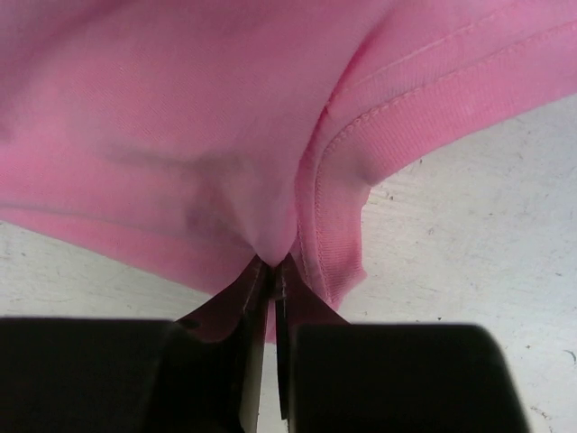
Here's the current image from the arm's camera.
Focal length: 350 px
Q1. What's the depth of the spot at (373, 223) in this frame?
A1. 144 mm

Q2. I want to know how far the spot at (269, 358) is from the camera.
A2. 177 mm

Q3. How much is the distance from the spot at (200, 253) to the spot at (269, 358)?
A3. 66 mm

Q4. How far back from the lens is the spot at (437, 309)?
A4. 166 mm

